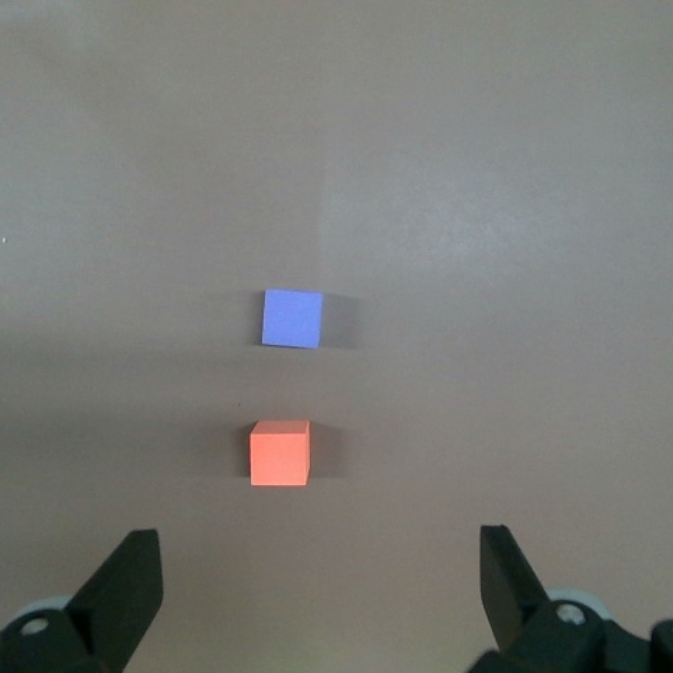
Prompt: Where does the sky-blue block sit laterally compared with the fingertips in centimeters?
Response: Left: 5.5 cm

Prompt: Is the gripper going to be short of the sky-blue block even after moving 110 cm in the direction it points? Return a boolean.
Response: False

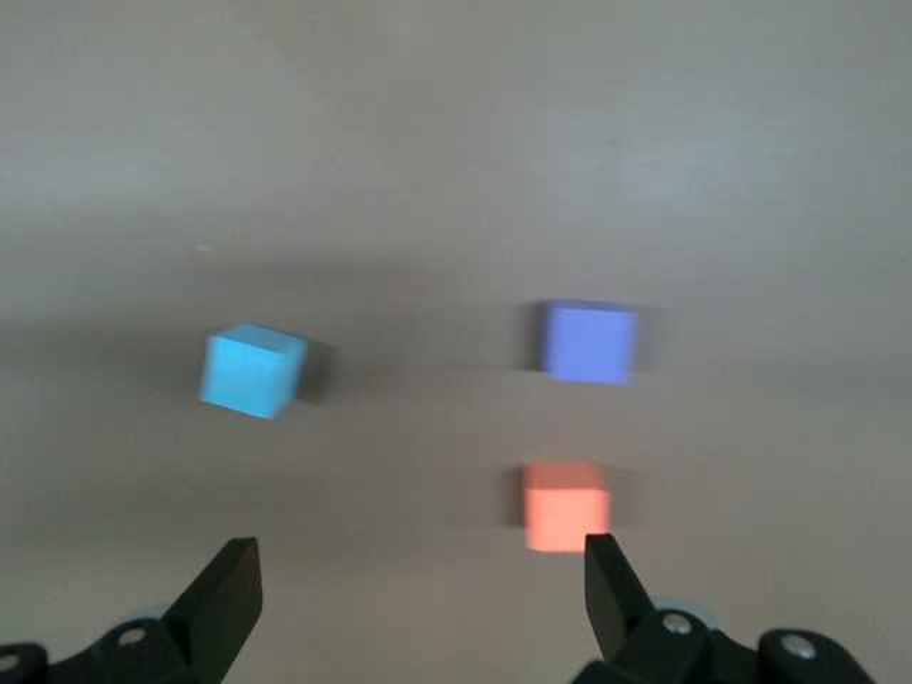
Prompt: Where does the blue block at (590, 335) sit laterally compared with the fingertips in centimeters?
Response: Right: 12.0 cm

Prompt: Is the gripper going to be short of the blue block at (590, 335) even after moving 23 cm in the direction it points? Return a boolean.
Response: True

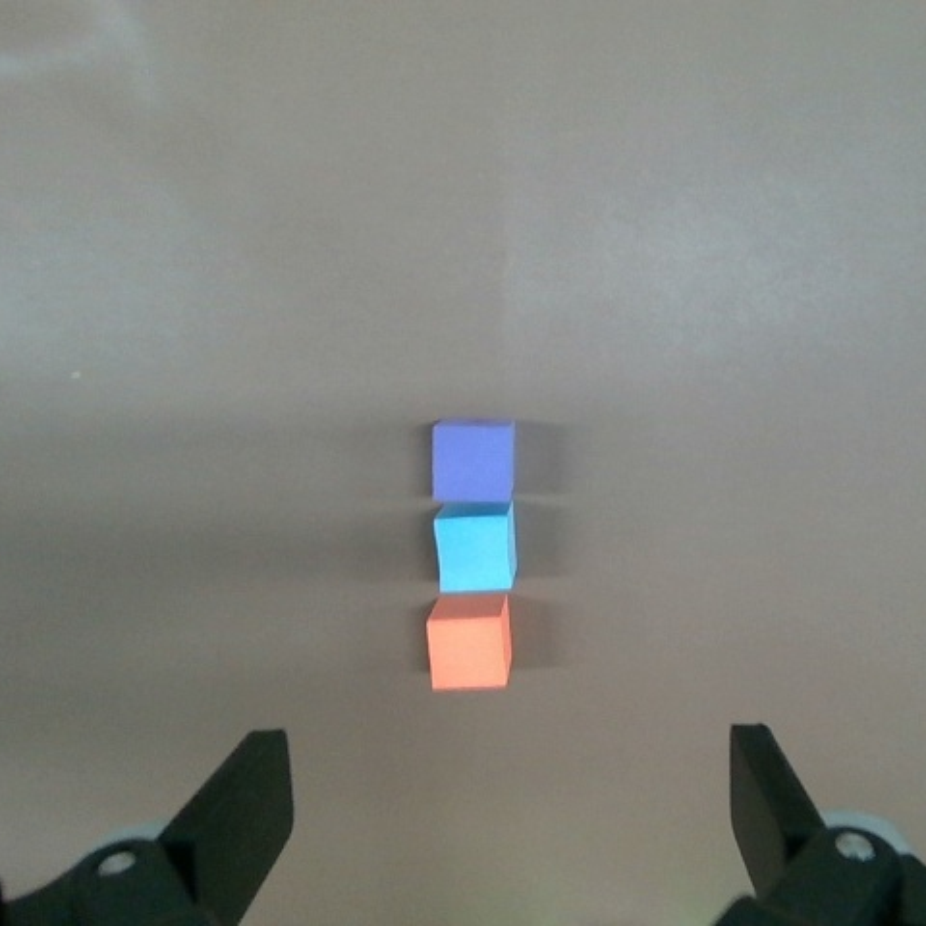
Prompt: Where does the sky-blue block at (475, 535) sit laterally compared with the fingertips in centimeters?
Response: Left: 5.3 cm

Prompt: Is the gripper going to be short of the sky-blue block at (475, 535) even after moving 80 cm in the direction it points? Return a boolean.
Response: False

